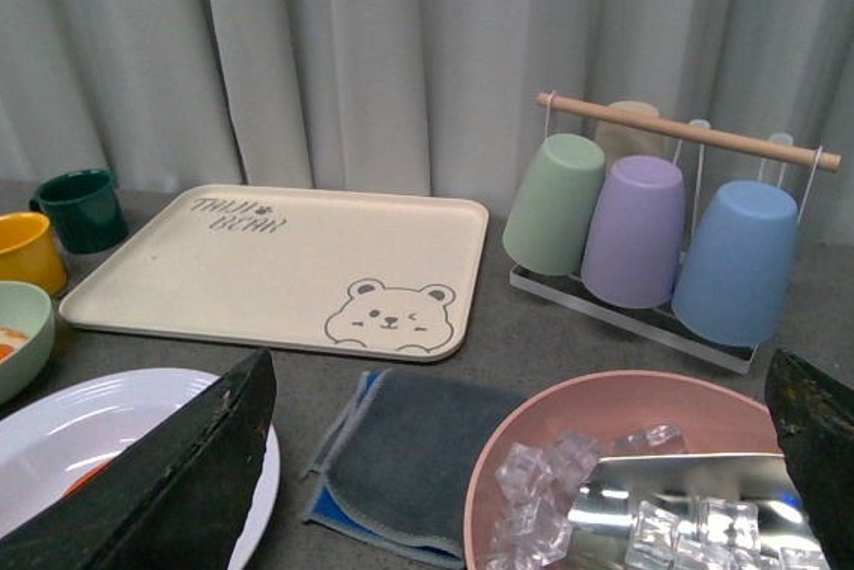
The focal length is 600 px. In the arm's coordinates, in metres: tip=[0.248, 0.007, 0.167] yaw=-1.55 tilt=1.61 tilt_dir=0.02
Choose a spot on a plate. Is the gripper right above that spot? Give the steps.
Plate: pixel (75, 429)
Where the gripper would land: below the image
Offset right in the image ~ -0.280 m
Offset up in the image ~ 0.219 m
Image right, in the arm's axes = (cos(yaw), sin(yaw)) = (cos(-1.55), sin(-1.55)) = (0.021, -1.000)
Image up, in the arm's axes = (-sin(yaw), cos(yaw)) = (1.000, 0.021)
Move = offset right * image right + offset up * image up = -0.280 * (0.021, -1.000) + 0.219 * (1.000, 0.021) = (0.213, 0.285) m
Goal = tip + move = (0.248, 0.007) + (0.213, 0.285) = (0.461, 0.292) m
Length of the move = sqrt(0.213**2 + 0.285**2) = 0.356 m
Lined up (within 0.02 m)? 0.356 >= 0.02, so no
